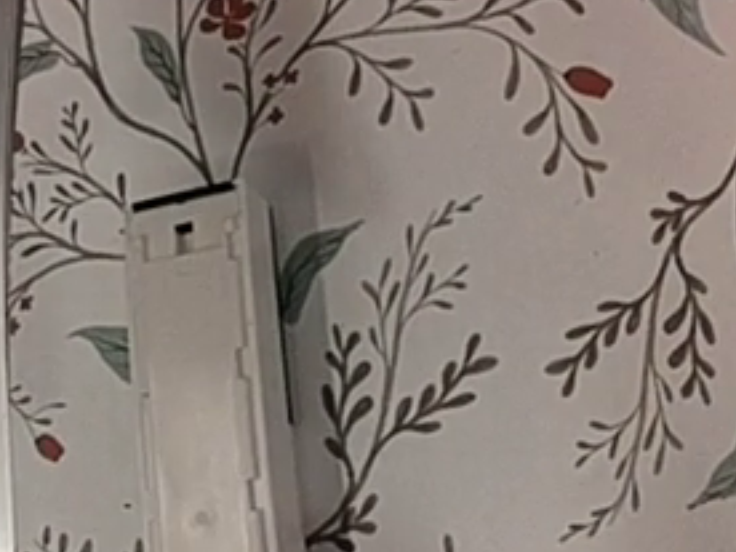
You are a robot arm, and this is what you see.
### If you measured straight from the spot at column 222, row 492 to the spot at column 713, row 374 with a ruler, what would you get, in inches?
4.1

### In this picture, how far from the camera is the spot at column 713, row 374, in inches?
7.1

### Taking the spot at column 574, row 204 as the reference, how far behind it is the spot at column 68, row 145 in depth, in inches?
1.4

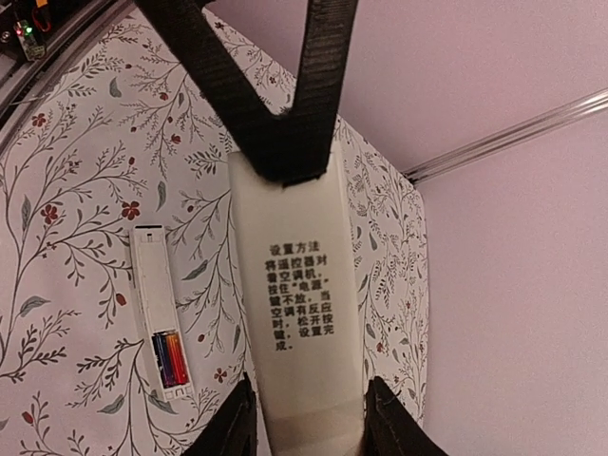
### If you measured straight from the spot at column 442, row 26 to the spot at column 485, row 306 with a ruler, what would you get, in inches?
20.1

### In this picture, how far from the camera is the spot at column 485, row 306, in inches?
21.2

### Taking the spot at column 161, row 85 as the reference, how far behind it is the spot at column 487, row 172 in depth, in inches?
12.6

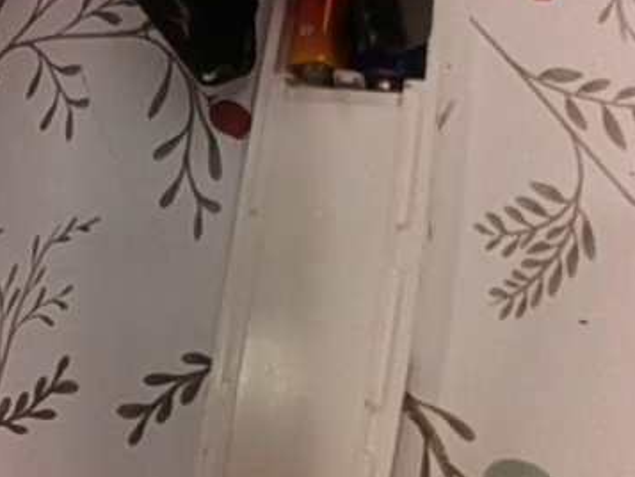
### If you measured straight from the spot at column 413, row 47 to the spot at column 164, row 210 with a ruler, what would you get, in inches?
2.4

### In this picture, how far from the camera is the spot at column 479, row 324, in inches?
4.1

